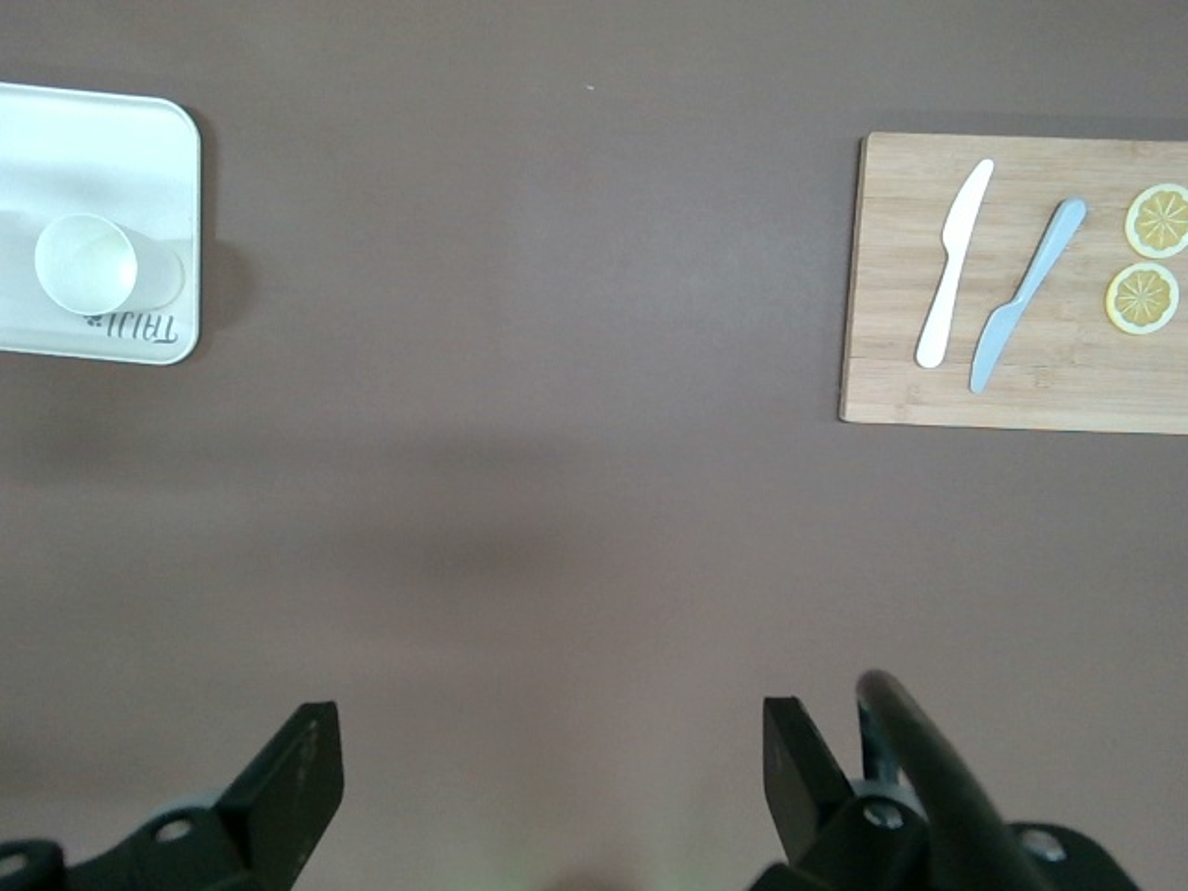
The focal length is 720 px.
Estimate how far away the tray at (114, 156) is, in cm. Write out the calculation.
Physical span ≈ 22.2 cm
Edges: (100, 93), (100, 359)
Apparent span = 359 − 93 = 266 px
Depth = focal length × physical span / apparent span = 720 × 22.2 / 266 = 60.1 cm
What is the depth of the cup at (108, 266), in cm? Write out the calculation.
Physical span ≈ 7.1 cm
Edges: (108, 219), (108, 312)
Apparent span = 312 − 219 = 93 px
Depth = focal length × physical span / apparent span = 720 × 7.1 / 93 = 55.0 cm
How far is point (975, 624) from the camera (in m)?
0.66
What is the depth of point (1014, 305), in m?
0.60
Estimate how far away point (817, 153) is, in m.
0.60
